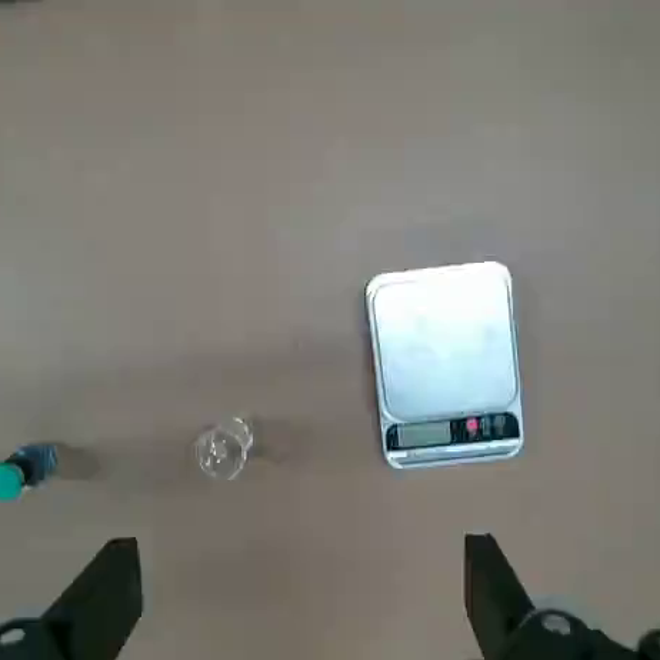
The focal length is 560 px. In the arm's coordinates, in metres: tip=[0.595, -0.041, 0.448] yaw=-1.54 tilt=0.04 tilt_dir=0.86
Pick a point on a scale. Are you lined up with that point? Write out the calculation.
Scale: at (442, 322)
Spot straight below the gripper: (342, 359)
Gap right in the picture ≈ 0.100 m
Gap up in the picture ≈ 0.040 m
Picture right, in the arm's axes = (cos(yaw), sin(yaw)) = (cos(-1.54), sin(-1.54)) = (0.031, -1.000)
Picture up, in the arm's axes = (-sin(yaw), cos(yaw)) = (1.000, 0.031)
Move = gap right × picture right + gap up × picture up = 0.100 × (0.031, -1.000) + 0.040 × (1.000, 0.031) = (0.043, -0.099) m
New position = tip + move = (0.595, -0.041) + (0.043, -0.099) = (0.638, -0.140) m
Length of the move = √(0.043² + (-0.099)²) = 0.108 m
Lined up (within 0.02 m)? 0.108 ≥ 0.02, so no
